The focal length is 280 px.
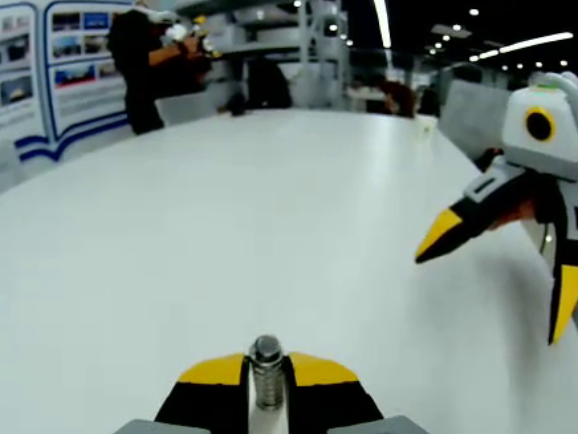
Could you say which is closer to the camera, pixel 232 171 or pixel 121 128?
pixel 232 171

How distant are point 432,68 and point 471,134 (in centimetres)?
526.4

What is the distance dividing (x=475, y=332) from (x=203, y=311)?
0.22 meters

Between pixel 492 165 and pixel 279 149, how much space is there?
0.51 meters

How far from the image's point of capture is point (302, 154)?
0.62 metres

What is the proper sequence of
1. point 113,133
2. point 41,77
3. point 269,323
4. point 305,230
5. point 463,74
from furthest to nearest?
point 463,74
point 113,133
point 41,77
point 305,230
point 269,323

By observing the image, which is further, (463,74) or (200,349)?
(463,74)

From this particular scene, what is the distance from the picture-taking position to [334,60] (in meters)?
2.95

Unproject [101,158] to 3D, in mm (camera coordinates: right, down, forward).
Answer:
(-556, -180, 696)

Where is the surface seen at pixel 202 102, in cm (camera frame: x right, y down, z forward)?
(-46.2, -62.8, 139.9)

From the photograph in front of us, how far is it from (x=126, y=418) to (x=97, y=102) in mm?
2356

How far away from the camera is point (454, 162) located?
1.997ft

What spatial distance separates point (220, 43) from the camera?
215.6 cm

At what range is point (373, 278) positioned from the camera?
9.50 inches

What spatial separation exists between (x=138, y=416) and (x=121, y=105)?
249.8 cm

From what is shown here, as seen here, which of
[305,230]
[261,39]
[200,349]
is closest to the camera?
[200,349]

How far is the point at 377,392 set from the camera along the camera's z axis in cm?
14.2

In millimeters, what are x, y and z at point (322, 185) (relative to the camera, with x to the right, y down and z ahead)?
(54, -51, 447)

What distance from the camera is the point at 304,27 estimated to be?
5.630ft

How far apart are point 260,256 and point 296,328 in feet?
0.32

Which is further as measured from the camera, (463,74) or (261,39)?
(463,74)

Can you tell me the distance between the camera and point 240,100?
246.5 centimetres

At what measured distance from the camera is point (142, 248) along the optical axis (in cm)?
27.7
